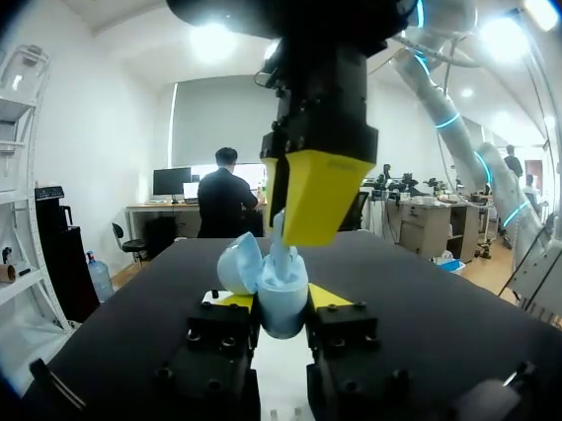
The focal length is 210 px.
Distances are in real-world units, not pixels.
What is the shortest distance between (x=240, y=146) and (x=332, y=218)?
271.3cm

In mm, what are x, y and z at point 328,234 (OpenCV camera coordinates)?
(18, 9, 77)

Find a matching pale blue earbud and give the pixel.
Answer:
(278,235)

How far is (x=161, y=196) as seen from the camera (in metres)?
2.442

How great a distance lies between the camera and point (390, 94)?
8.209 ft

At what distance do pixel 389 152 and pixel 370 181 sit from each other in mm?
843

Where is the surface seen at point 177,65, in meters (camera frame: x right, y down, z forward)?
(-1.332, -1.843, 1.933)

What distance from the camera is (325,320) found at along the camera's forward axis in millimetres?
72

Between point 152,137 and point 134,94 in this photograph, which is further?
point 152,137

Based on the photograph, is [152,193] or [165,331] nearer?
[165,331]

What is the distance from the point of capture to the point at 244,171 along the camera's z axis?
7.618 ft

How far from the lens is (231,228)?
1.631 meters

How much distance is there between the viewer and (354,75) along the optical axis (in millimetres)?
59

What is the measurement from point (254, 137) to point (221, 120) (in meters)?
0.526

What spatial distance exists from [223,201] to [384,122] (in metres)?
2.527

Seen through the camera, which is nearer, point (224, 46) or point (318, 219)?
point (318, 219)

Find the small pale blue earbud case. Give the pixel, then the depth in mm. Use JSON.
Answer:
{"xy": [282, 296], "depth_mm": 90}

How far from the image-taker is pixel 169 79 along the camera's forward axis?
7.312 feet

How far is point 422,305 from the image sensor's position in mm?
238
